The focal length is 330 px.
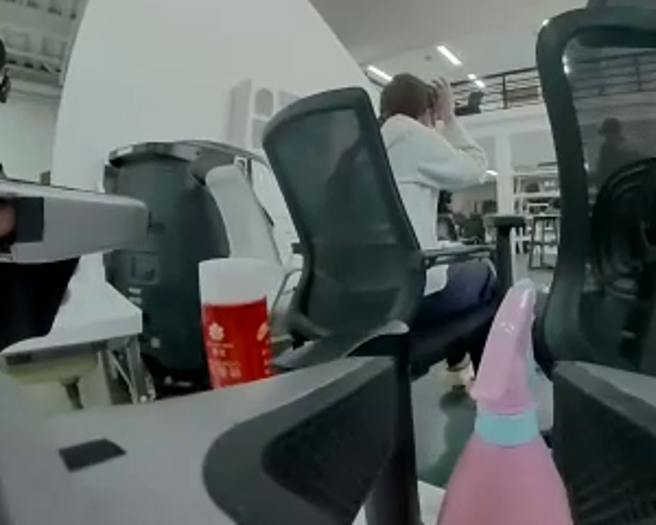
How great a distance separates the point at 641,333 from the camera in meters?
0.37

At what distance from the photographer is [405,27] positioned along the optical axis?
17.110 feet

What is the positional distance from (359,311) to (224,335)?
0.56m

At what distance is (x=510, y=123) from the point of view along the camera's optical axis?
4.43 metres

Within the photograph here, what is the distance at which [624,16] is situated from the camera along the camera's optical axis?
0.844ft

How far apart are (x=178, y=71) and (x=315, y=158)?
2.25 m

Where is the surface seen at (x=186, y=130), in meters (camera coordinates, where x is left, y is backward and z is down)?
(1.131, -2.555, -0.946)

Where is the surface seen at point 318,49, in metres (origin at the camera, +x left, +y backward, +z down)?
(0.269, -3.395, -2.327)

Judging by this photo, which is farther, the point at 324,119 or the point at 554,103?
the point at 324,119

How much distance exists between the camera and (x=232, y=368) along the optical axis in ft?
1.00

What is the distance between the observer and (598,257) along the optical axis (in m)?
0.42

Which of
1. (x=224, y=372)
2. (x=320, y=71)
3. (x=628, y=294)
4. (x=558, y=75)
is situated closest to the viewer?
(x=224, y=372)

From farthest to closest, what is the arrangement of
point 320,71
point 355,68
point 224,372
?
1. point 355,68
2. point 320,71
3. point 224,372

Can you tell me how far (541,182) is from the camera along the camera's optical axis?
13.680ft

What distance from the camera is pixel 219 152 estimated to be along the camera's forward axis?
1.51 metres

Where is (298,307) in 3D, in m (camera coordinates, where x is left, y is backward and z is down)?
(0.085, -1.004, 0.127)

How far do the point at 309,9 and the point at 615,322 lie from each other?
4137 mm

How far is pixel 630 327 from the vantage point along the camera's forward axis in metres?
0.41

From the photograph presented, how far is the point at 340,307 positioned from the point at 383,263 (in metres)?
0.21

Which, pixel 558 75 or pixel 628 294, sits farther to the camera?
pixel 628 294

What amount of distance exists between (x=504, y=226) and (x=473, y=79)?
5.76 m

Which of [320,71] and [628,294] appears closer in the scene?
[628,294]

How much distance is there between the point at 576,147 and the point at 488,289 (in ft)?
1.62
